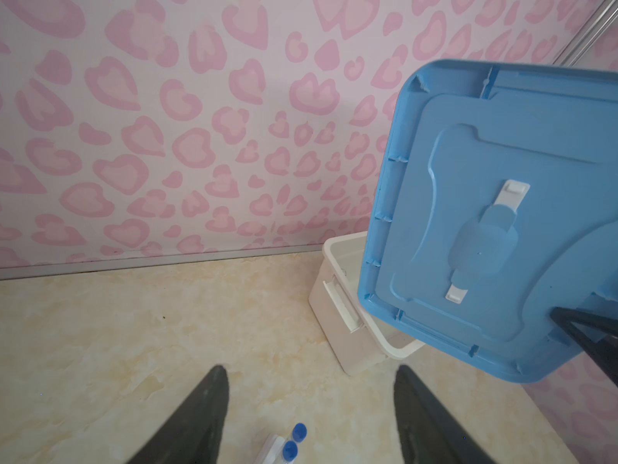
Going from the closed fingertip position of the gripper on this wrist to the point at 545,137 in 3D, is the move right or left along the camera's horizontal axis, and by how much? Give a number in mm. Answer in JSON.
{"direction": "right", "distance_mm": 192}

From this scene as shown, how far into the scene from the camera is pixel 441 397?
1.909 feet

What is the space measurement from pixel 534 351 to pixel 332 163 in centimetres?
45.5

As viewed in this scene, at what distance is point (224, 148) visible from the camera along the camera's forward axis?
472 millimetres

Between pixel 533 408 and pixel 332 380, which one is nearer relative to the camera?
pixel 332 380

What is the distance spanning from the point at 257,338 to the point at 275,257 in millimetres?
204

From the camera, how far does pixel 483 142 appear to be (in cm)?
23.3

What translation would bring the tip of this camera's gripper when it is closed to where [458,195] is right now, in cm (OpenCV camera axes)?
(15.5, -8.6, 17.5)

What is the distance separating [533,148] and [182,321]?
1.820 ft

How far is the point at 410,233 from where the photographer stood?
0.32 meters

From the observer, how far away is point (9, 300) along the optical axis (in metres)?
0.42

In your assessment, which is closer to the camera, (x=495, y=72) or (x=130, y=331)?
(x=495, y=72)

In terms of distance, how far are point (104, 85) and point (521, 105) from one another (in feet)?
1.55

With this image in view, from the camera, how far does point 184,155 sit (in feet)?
1.48

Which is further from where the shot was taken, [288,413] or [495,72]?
[288,413]

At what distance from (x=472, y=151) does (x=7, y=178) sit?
0.60 metres

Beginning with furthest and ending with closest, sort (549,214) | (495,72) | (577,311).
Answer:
(577,311) > (549,214) > (495,72)

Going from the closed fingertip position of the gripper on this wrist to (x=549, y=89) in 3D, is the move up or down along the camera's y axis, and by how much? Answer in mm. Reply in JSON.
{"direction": "up", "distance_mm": 151}

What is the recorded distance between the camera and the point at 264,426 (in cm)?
43.0

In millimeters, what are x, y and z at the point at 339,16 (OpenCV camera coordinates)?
(47, -312, 401)

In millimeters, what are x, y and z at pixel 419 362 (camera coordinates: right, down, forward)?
(263, 292, 620)

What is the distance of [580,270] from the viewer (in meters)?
0.25

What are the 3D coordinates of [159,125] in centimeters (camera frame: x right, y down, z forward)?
(-23.3, -15.5, 40.3)

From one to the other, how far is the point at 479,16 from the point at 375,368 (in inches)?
27.12

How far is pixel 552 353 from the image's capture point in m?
0.30

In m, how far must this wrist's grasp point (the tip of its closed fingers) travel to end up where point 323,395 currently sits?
0.47

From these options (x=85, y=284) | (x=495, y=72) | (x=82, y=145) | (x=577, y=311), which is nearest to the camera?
(x=495, y=72)
